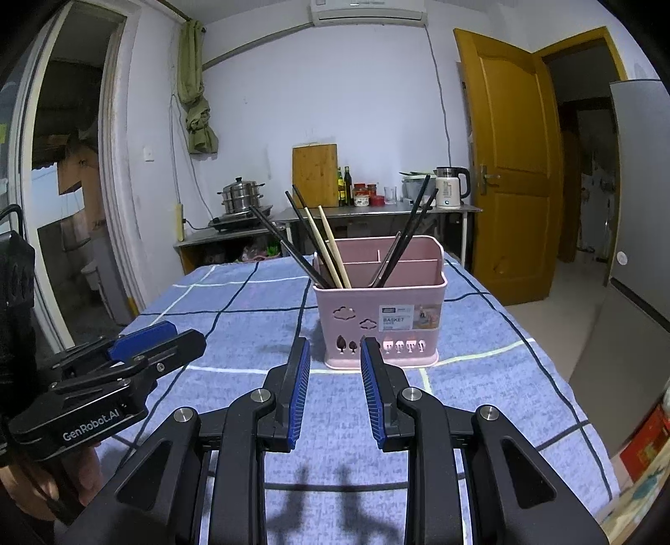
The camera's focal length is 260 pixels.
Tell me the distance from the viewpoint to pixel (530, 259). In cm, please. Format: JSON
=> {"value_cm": 144.4}
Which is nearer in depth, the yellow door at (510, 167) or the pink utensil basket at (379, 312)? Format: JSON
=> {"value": "pink utensil basket"}
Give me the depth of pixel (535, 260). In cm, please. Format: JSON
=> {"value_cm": 144.4}
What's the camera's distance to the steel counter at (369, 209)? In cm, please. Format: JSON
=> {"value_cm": 144.5}
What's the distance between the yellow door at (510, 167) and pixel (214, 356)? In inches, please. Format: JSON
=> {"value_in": 69.4}
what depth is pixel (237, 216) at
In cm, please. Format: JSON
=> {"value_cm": 138.5}
